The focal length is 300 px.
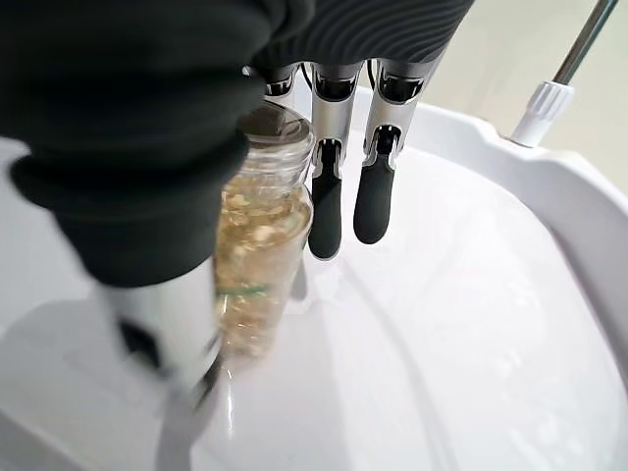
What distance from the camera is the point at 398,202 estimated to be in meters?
0.254

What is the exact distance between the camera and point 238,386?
0.111 meters

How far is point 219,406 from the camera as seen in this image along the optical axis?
0.340ft

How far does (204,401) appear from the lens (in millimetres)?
104

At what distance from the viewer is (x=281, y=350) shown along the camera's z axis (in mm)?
127

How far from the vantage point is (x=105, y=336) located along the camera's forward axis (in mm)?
115

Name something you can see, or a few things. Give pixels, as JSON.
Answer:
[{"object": "bottle", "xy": [258, 266]}]
